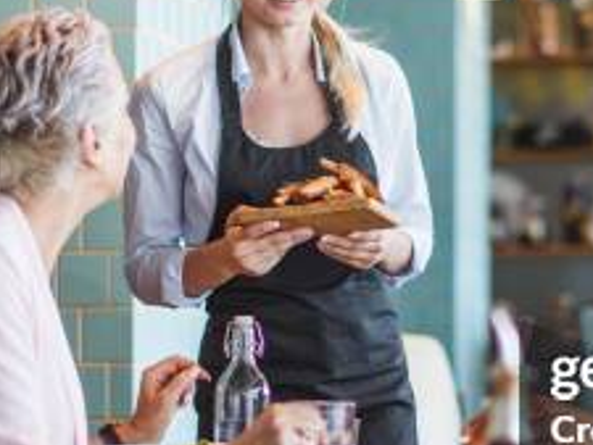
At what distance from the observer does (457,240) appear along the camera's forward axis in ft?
26.7

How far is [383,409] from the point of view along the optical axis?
3.90m

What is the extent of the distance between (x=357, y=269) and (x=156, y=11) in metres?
1.57

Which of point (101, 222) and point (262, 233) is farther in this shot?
point (101, 222)

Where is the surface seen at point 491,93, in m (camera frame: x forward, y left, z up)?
(10.93, -1.01, 0.67)

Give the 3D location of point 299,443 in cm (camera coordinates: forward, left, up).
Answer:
(264, 0, -28)

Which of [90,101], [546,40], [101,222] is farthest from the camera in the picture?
[546,40]

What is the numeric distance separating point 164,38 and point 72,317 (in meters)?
0.75

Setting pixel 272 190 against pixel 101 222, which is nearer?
pixel 272 190

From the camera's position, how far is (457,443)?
21.1 feet

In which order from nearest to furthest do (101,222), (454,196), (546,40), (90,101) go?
(90,101), (101,222), (454,196), (546,40)

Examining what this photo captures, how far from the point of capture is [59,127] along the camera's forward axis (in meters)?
2.82

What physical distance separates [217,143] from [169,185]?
13 cm

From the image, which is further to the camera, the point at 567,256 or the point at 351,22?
the point at 567,256

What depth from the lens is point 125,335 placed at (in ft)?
16.5

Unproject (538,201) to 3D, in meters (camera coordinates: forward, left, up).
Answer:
(10.73, -1.24, 0.11)

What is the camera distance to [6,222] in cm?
273

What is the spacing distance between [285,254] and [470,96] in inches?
194

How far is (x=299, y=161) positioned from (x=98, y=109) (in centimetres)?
102

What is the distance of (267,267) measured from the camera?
3572 mm

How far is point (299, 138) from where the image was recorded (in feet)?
12.7

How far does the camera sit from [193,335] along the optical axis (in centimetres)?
552

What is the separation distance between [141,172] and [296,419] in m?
1.35
